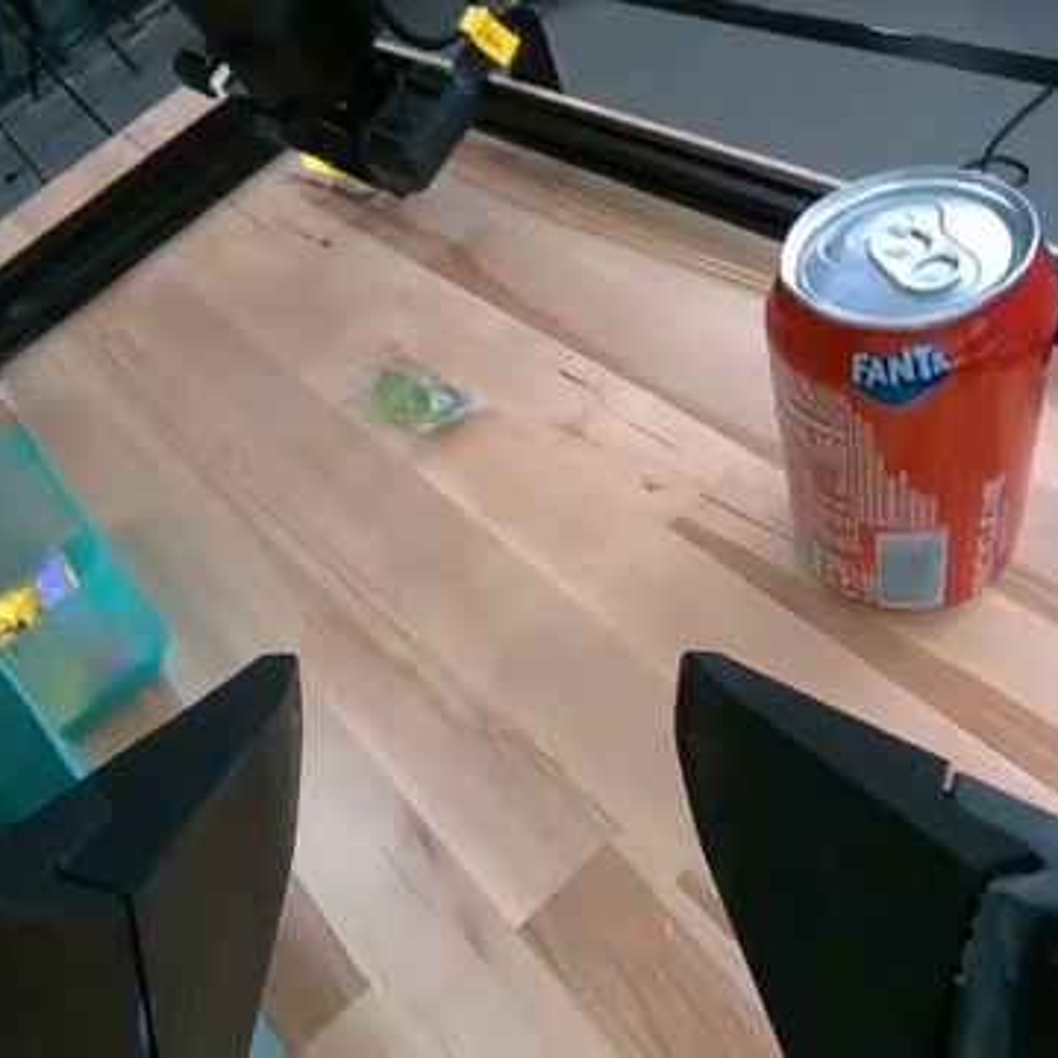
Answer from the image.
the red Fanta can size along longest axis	12.7 cm
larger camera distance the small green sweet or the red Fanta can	the small green sweet
